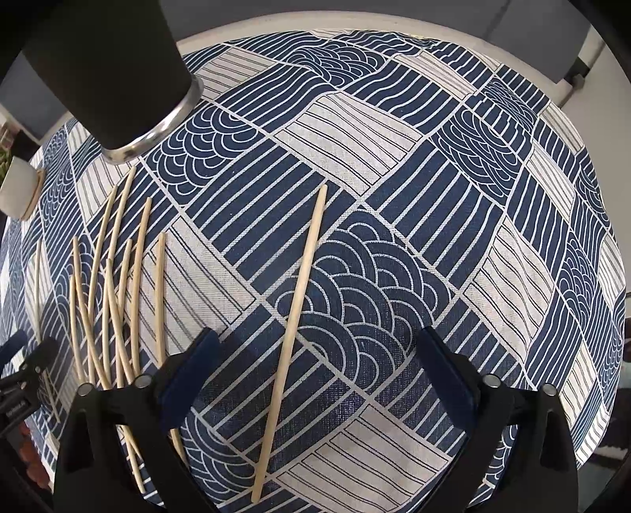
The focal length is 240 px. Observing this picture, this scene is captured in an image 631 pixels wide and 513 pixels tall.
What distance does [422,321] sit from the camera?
11.4 cm

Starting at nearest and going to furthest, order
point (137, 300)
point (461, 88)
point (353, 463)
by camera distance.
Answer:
point (353, 463)
point (137, 300)
point (461, 88)

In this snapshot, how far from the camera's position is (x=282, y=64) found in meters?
0.163

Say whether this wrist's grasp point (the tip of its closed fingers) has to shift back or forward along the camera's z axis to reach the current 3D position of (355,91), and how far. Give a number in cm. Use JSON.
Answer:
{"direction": "forward", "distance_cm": 2.2}

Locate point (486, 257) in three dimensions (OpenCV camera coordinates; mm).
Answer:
(104, -4, 120)

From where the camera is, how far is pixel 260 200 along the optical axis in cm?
13.1

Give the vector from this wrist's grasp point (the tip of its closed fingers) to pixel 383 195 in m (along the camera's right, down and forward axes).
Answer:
(0.038, -0.075, 0.001)

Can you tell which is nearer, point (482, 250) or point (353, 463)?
point (353, 463)

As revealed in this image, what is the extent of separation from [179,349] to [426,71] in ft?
0.972

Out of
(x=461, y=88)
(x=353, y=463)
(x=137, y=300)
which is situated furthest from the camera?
(x=461, y=88)

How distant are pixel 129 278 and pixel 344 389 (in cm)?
14.3

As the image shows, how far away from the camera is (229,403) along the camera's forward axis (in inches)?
4.16

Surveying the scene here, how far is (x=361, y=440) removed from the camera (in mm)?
100

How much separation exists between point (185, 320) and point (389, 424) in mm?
122

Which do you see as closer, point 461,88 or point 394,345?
point 394,345

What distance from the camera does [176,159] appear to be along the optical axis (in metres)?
0.141

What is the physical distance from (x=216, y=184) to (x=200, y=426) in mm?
143

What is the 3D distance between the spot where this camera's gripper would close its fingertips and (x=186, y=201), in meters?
0.110

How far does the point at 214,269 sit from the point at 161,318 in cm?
4.4

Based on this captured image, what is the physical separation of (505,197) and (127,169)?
0.955ft

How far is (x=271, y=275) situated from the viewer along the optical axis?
0.397 ft

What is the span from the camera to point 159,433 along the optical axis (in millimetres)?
42

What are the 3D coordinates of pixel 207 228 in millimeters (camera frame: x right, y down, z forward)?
(-61, -20, 128)

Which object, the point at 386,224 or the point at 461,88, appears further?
the point at 461,88

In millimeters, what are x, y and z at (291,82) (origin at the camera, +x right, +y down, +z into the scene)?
(-19, -145, 156)

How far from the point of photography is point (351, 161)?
135 mm

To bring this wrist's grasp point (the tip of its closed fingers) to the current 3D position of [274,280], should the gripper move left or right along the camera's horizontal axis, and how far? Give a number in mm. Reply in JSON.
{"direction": "left", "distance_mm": 21}
